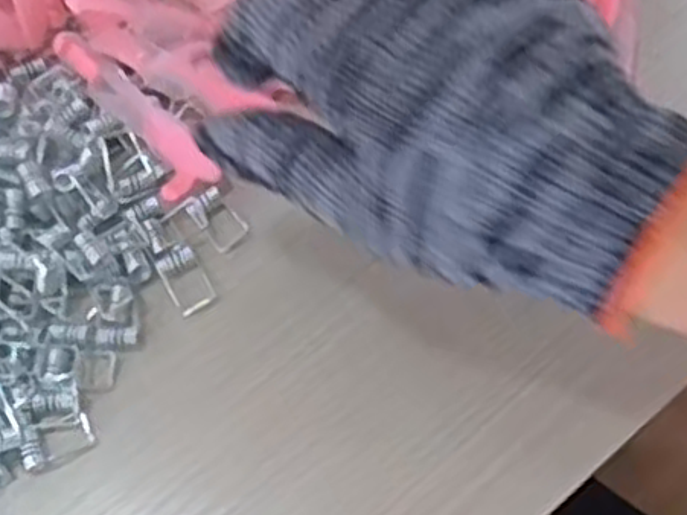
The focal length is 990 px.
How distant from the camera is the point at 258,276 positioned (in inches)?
13.51

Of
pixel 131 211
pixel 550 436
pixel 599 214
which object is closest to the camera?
pixel 599 214

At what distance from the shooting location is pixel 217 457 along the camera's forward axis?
319 mm

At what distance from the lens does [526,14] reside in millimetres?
255

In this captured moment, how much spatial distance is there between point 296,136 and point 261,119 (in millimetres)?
12

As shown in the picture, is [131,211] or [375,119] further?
[131,211]

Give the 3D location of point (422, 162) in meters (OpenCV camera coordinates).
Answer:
(0.020, -0.024, 0.250)

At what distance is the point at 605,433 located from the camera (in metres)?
0.313

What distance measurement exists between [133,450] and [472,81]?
16.3 centimetres

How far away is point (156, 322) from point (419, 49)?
14.1cm

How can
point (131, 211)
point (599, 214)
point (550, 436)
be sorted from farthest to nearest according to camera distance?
point (131, 211)
point (550, 436)
point (599, 214)

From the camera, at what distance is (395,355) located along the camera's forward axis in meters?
0.330

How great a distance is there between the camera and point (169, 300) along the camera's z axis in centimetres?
33.9

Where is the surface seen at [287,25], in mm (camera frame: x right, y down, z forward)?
(-15, -61, 264)

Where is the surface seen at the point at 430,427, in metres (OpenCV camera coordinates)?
(0.028, 0.055, 0.320)

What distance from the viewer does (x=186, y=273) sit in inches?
13.49

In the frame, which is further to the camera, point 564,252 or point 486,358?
point 486,358

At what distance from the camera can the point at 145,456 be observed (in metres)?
0.320

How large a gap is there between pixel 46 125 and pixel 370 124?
15.1cm

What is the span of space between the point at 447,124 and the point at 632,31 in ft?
0.550

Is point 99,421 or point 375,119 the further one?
point 99,421

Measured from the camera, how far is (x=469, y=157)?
24.6 cm

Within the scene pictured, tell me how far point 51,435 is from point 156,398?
3.5 centimetres
